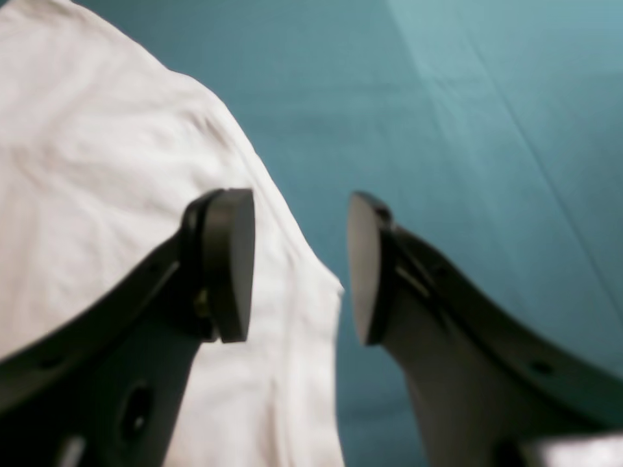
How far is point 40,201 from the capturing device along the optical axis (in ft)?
0.770

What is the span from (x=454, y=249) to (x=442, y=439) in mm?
192

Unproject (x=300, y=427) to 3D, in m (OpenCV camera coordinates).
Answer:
(-0.006, 0.102, 0.187)

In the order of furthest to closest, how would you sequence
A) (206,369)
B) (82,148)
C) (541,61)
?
(541,61), (82,148), (206,369)

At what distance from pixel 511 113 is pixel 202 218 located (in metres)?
0.311

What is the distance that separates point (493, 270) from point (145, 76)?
0.305 meters

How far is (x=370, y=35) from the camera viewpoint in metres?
0.336

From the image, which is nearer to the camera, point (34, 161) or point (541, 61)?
point (34, 161)

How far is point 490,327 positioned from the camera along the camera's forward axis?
0.209 feet

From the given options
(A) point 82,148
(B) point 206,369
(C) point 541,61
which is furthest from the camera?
(C) point 541,61

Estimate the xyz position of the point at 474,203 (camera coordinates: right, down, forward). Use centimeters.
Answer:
(12.0, -2.2, 26.8)

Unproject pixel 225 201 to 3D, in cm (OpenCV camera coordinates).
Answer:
(-2.2, -0.8, 9.2)

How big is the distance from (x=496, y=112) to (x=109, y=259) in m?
0.321

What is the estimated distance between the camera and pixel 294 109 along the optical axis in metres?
0.293

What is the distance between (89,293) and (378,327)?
0.191 metres

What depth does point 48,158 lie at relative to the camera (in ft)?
0.817

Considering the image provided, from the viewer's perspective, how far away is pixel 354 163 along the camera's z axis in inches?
10.78

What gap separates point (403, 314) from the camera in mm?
87

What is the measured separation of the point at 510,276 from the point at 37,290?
11.94 inches

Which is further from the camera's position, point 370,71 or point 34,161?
point 370,71

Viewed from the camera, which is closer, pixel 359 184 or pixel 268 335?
pixel 268 335

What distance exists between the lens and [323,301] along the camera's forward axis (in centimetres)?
22.2

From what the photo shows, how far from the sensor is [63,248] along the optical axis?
22.3cm
